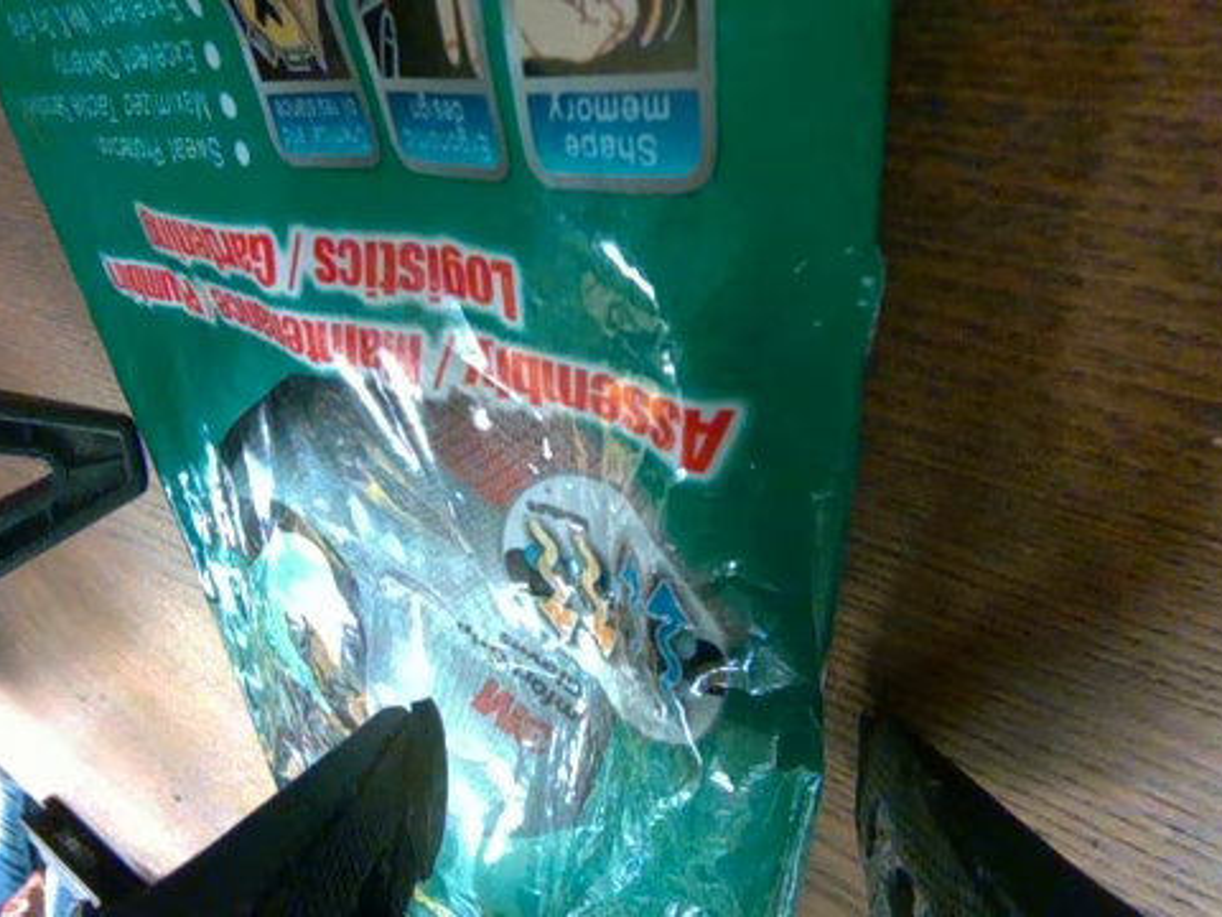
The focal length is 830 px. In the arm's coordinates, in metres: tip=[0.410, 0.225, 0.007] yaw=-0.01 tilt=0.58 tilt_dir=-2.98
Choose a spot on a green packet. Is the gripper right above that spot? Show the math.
Green packet: at (469, 230)
Going straight down, the gripper lands at: (652, 741)
Gap right in the picture: about -0.022 m
Gap up in the picture: about 0.056 m
Picture right, in the arm's axes = (cos(yaw), sin(yaw)) = (cos(-0.01), sin(-0.01)) = (1.000, -0.010)
Picture up, in the arm's axes = (-sin(yaw), cos(yaw)) = (0.010, 1.000)
Move = gap right * picture right + gap up * picture up = -0.022 * (1.000, -0.010) + 0.056 * (0.010, 1.000) = (-0.021, 0.056) m
Target = tip + move = (0.410, 0.225) + (-0.021, 0.056) = (0.389, 0.281) m
Distance to move = sqrt((-0.021)^2 + 0.056^2) = 0.060 m
Lined up (within 0.02 m)? 0.060 >= 0.02, so no
